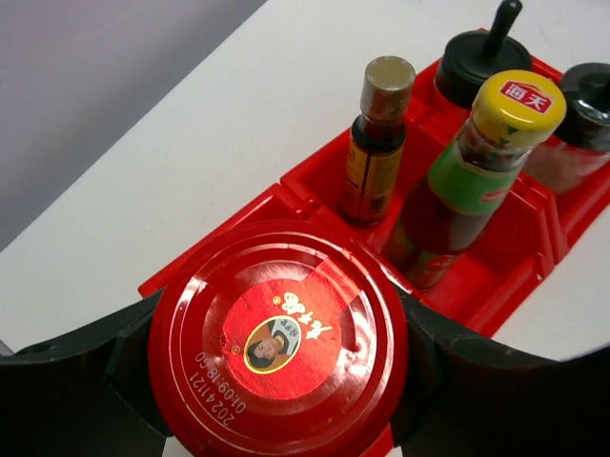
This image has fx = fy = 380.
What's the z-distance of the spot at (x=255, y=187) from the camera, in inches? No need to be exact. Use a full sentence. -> The spot at (x=255, y=187) appears at a camera distance of 14in.
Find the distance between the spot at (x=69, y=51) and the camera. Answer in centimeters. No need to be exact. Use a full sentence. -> In this image, the depth of the spot at (x=69, y=51) is roughly 35cm.
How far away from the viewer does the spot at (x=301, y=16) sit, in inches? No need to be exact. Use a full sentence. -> The spot at (x=301, y=16) sits 17in from the camera.
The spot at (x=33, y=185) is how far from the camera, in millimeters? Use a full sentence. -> The range from the camera to the spot at (x=33, y=185) is 389mm.
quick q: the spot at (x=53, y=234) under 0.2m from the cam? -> no
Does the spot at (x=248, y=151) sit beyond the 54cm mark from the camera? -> no
